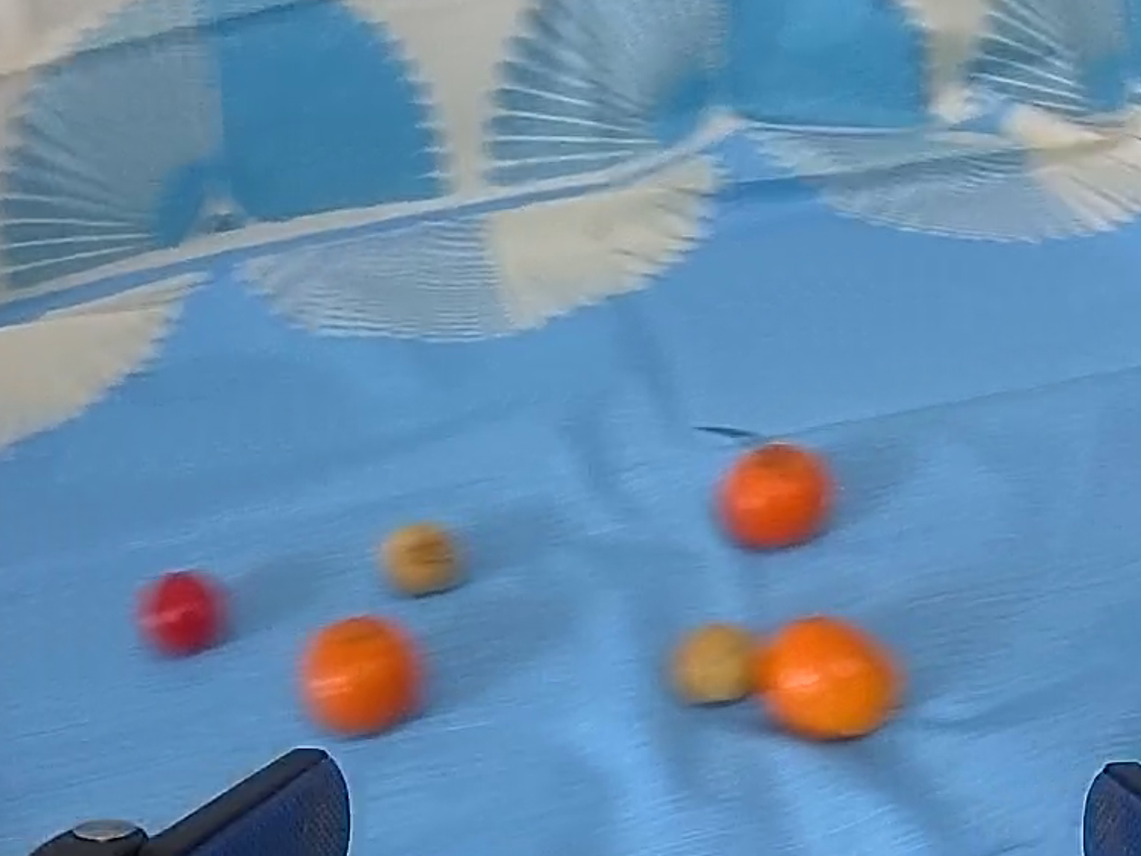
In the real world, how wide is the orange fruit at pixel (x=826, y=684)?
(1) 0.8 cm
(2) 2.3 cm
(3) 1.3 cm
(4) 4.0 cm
(4) 4.0 cm
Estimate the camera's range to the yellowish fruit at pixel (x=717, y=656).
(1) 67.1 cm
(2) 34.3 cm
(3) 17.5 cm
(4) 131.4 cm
(2) 34.3 cm
